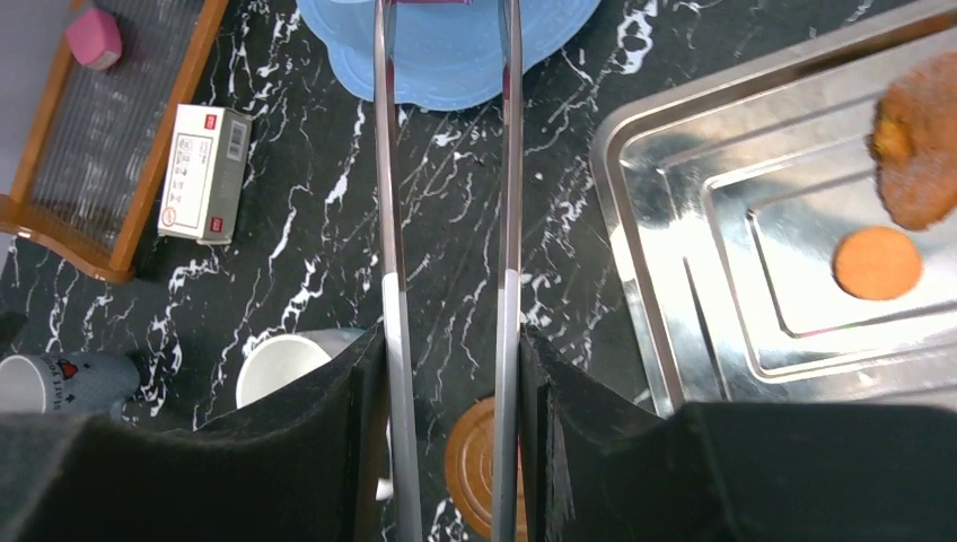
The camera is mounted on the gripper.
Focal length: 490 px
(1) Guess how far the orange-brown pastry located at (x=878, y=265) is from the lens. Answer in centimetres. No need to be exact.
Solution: 28 centimetres
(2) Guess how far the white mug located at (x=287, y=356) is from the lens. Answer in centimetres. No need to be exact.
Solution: 33 centimetres
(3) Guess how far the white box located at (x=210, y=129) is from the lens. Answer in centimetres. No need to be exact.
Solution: 41 centimetres
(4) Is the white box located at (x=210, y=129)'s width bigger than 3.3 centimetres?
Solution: yes
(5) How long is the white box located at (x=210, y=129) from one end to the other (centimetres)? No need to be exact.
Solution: 11 centimetres
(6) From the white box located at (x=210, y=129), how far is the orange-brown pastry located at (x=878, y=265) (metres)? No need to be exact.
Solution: 0.49 metres
